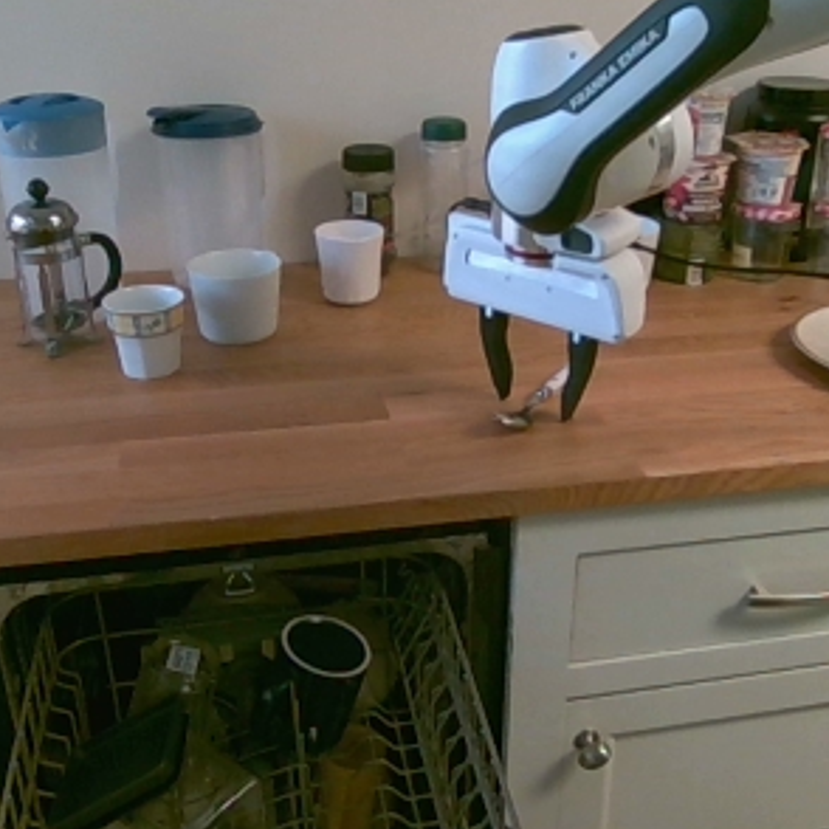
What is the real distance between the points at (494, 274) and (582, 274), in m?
0.095
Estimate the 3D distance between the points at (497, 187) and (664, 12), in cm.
17.8
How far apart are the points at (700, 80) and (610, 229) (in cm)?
22.6
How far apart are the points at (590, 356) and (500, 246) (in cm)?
12.8
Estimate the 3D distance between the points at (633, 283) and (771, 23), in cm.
29.8
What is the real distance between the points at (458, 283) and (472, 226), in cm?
6.1
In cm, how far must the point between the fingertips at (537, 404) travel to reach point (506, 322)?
8.4
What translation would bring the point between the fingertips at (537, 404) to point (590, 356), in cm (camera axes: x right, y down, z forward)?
4.1, -4.4, -6.5
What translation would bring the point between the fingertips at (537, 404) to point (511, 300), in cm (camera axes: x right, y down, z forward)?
-2.9, -9.6, -5.2
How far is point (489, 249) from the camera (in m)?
1.029
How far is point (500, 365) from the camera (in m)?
1.085
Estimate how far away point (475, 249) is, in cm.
104.0
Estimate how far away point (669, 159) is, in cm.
86.5
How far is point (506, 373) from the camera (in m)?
1.097
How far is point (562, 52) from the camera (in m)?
0.889
